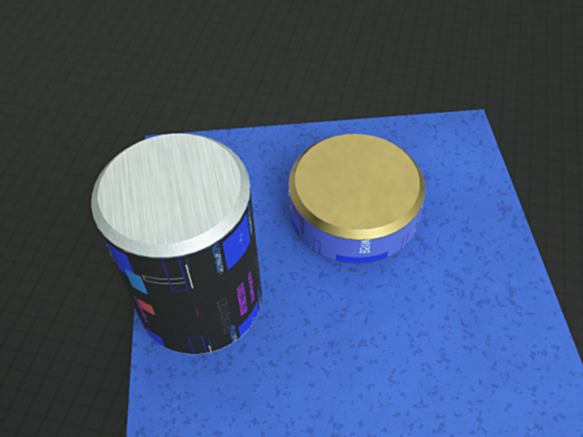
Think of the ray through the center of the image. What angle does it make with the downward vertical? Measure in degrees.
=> 36
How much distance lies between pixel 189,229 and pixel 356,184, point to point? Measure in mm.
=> 142
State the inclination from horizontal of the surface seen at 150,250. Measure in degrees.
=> 45
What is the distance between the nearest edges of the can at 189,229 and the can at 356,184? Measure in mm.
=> 36
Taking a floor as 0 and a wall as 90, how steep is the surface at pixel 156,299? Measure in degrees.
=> 90
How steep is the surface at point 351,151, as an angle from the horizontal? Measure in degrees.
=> 0
